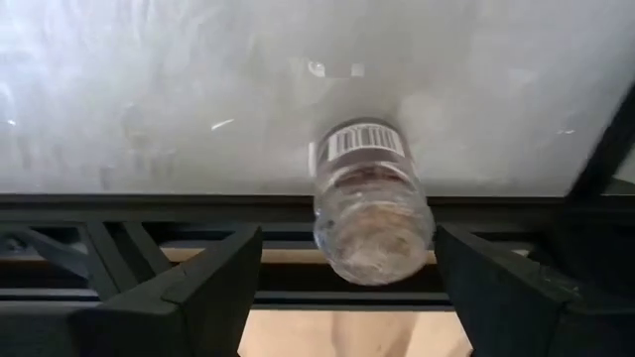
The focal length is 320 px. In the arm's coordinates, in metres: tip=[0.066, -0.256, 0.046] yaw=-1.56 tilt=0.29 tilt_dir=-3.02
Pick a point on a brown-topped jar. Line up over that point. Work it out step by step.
Brown-topped jar: pixel (373, 231)
Where the gripper would land: (350, 238)
Offset right in the image ≈ 0.006 m
Offset up in the image ≈ 0.009 m
Image right, in the arm's axes = (cos(yaw), sin(yaw)) = (cos(-1.56), sin(-1.56)) = (0.011, -1.000)
Image up, in the arm's axes = (-sin(yaw), cos(yaw)) = (1.000, 0.011)
Move = offset right * image right + offset up * image up = 0.006 * (0.011, -1.000) + 0.009 * (1.000, 0.011) = (0.009, -0.006) m
New position = tip + move = (0.066, -0.256) + (0.009, -0.006) = (0.075, -0.262) m
Length of the move = sqrt(0.009^2 + (-0.006)^2) = 0.011 m
Lined up before moving (within 0.02 m)? 0.011 < 0.02, so yes
